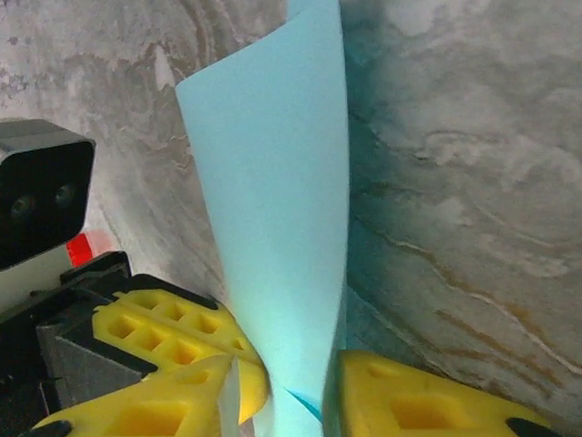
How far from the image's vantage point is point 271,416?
155 mm

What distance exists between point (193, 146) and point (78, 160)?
0.136ft

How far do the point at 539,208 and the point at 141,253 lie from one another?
25.4cm

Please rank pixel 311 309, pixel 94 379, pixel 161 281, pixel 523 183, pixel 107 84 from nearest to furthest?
pixel 523 183, pixel 311 309, pixel 94 379, pixel 161 281, pixel 107 84

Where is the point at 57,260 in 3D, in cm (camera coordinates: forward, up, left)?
(18.1, -1.7, 9.8)

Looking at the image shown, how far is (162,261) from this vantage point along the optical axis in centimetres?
24.2

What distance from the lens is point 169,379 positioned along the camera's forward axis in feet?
0.257

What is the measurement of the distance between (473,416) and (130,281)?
0.145m

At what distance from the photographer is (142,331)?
0.150 meters

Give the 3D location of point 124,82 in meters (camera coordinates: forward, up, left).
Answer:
(0.225, 0.071, 0.087)

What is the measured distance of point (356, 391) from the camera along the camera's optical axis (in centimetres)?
7.5

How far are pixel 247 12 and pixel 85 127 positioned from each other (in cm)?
27.7

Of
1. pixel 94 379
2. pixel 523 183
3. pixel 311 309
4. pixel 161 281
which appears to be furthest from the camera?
pixel 161 281

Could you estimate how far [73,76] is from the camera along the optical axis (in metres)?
0.343

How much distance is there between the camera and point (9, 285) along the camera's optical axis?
16.0cm

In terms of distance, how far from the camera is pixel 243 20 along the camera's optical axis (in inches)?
4.64

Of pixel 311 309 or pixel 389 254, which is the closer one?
pixel 389 254

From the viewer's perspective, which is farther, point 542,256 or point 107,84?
point 107,84

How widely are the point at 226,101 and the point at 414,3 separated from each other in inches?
2.63

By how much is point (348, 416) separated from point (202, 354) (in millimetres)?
80

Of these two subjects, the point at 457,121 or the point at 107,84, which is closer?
the point at 457,121

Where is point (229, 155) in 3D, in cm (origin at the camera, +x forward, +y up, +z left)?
(13.4, 1.9, 1.9)

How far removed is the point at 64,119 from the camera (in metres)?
0.436
